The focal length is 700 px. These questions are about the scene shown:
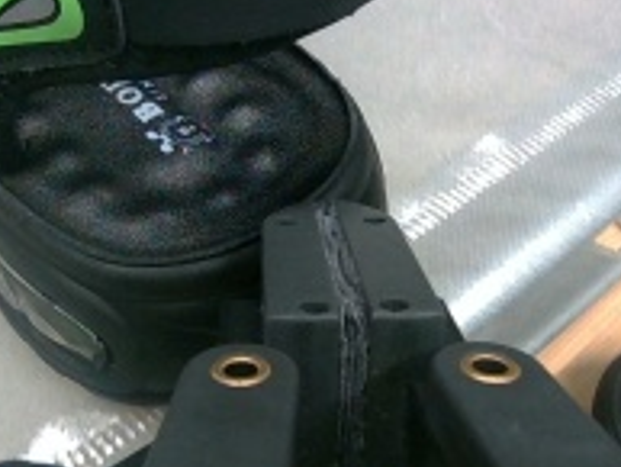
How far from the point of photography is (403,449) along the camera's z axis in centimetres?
9.0

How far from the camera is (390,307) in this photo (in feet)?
0.297

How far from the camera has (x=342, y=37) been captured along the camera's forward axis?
0.593ft

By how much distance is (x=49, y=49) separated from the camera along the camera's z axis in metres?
0.105

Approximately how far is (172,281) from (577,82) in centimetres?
12.4

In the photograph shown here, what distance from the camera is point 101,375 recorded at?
101 mm

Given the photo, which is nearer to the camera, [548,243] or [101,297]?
[101,297]

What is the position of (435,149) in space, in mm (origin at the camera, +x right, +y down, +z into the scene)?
(28, -18, 160)

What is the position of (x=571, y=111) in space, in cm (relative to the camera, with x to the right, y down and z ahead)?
(6.1, -2.9, 17.0)

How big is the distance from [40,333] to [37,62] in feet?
0.138

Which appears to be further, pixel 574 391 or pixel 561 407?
pixel 574 391

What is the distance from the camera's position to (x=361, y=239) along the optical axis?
10.5 cm

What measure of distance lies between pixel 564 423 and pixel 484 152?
9.9cm

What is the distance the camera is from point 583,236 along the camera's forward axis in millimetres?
149

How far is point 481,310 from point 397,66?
0.235 feet

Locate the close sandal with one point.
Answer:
[78,107]

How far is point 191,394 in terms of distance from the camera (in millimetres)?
73
